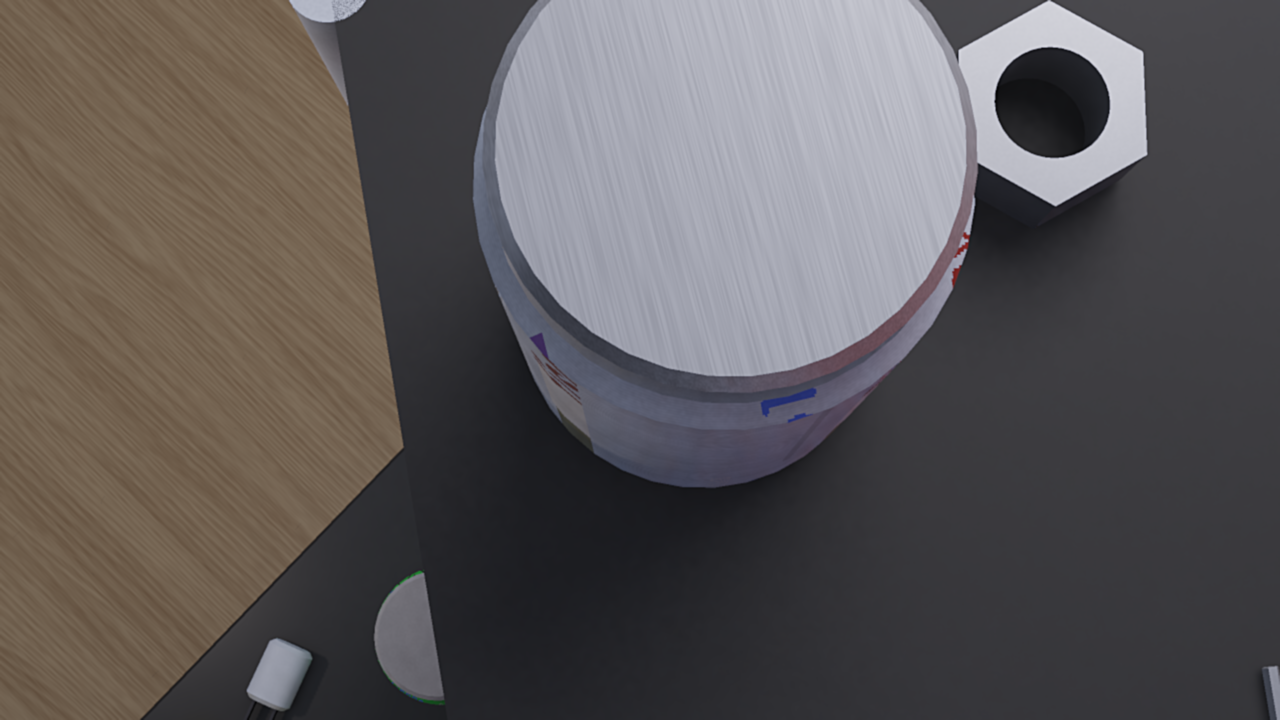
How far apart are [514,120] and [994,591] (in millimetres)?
170

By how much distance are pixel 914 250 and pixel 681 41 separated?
0.04 metres

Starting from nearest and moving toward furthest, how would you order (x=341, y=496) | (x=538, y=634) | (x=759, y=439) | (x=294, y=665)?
(x=759, y=439) < (x=538, y=634) < (x=294, y=665) < (x=341, y=496)

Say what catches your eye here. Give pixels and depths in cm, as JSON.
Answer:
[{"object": "nut", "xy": [1090, 84], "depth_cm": 35.8}]

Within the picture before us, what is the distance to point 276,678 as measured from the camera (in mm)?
913

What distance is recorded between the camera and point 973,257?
1.197ft

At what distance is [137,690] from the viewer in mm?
1560

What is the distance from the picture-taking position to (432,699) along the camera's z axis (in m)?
0.82

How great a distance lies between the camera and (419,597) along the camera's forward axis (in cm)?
83.0

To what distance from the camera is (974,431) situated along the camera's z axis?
0.36 metres

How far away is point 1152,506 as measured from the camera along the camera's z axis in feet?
1.17

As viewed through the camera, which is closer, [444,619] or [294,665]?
[444,619]

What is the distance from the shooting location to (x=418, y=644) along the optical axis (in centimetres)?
82.6

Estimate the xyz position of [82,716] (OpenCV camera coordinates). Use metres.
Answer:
(-0.517, 0.331, 1.557)

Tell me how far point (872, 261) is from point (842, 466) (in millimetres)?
129

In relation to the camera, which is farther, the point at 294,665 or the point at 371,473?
the point at 371,473

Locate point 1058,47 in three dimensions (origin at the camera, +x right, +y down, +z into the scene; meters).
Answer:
(0.088, -0.065, 0.351)
